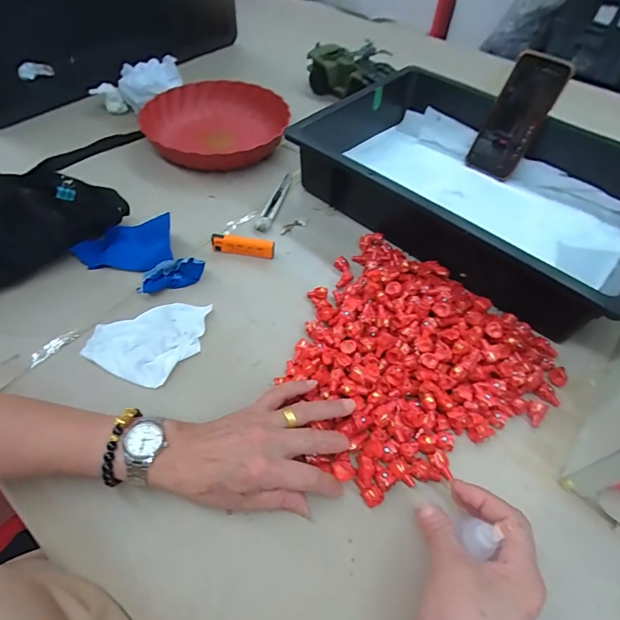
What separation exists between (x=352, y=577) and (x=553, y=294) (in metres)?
0.353

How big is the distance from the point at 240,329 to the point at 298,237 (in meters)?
0.177

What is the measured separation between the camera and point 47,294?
465 millimetres

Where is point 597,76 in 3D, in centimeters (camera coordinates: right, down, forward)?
(125.7, -102.1, 177.5)

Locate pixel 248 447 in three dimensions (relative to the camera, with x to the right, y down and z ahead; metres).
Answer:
(-0.049, 0.109, 0.315)

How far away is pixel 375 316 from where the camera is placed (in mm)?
442

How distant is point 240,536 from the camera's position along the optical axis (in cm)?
32.8

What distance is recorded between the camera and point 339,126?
2.003 feet

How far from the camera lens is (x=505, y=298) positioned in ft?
1.548

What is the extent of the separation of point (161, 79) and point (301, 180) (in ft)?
1.046

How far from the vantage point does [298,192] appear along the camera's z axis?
0.610 meters

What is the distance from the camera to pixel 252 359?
1.377 ft

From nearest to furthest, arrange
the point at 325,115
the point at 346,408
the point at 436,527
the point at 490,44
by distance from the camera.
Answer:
the point at 436,527 < the point at 346,408 < the point at 325,115 < the point at 490,44

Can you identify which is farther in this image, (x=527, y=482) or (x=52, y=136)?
(x=52, y=136)

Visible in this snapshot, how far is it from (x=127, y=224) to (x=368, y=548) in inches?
18.58

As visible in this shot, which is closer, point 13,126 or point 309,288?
point 309,288

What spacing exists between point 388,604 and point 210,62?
1.053 m

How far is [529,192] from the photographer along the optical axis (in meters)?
0.612

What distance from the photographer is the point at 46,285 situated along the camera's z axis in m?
0.471

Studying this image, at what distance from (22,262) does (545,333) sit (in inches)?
24.38

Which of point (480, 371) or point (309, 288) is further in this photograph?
point (309, 288)

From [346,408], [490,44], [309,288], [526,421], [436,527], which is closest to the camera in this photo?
[436,527]

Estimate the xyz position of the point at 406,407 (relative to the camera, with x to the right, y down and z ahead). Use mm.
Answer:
(94, 94, 390)
